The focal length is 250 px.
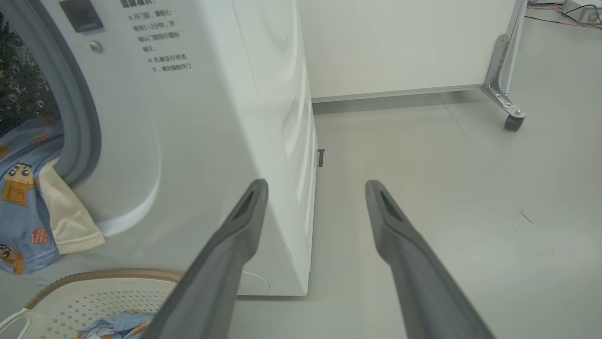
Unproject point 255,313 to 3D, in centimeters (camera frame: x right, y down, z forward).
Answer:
(-7.9, 24.8, 43.2)

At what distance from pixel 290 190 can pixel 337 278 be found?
221 mm

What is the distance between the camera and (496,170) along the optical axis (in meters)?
0.586

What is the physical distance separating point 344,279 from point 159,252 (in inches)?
12.05

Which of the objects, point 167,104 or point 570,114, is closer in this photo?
point 167,104

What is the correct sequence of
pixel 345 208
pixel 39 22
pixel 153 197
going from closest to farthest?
pixel 39 22 → pixel 153 197 → pixel 345 208

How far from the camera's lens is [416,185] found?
59.0 cm

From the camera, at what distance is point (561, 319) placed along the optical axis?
0.351 m

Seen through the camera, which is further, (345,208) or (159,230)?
(345,208)

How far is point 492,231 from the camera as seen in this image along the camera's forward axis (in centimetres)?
47.5

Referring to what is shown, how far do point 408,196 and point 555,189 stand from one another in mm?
316

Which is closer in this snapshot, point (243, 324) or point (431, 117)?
point (243, 324)

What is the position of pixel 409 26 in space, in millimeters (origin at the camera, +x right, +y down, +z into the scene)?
(294, -390, 656)

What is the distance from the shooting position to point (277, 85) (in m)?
0.298

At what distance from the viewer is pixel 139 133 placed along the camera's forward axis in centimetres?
21.9

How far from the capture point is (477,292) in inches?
15.84

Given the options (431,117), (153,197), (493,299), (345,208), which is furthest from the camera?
(431,117)

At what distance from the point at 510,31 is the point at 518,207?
505 mm

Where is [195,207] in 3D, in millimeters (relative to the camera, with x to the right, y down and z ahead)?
(-111, 40, 264)

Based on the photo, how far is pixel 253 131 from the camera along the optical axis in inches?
8.32

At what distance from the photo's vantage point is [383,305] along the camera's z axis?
41.1 cm

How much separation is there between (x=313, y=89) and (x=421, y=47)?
0.332 meters

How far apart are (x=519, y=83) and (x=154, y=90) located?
116.5 centimetres
